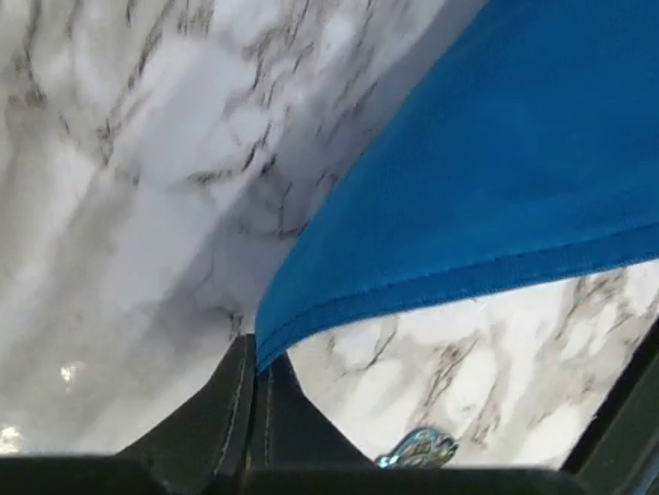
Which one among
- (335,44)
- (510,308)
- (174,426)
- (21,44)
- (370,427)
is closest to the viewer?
(174,426)

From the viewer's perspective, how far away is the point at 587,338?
0.952 feet

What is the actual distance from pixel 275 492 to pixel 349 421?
198 millimetres

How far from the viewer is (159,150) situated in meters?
0.17

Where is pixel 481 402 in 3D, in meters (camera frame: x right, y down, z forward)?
(0.066, 0.068, 0.260)

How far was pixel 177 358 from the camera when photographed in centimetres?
18.0

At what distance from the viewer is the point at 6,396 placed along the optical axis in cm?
15.5

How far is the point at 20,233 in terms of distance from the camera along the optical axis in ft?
0.49

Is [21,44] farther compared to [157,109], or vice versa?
[157,109]

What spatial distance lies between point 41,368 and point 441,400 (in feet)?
0.52

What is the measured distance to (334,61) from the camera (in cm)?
18.8

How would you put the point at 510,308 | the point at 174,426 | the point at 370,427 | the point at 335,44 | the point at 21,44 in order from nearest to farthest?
1. the point at 174,426
2. the point at 21,44
3. the point at 335,44
4. the point at 370,427
5. the point at 510,308

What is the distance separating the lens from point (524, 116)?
0.15 metres

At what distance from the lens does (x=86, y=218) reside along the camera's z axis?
15.8cm

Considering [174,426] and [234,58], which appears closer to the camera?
[174,426]

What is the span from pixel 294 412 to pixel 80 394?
9.9 cm

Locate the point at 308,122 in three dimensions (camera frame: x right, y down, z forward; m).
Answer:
(-0.007, -0.039, 0.188)

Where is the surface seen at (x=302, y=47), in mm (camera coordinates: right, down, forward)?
(-8, -60, 182)

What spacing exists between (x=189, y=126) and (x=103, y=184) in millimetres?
29

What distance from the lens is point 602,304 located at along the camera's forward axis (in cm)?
29.0

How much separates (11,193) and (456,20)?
154mm

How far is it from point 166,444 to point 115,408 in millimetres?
104

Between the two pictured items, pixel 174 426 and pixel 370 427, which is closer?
pixel 174 426
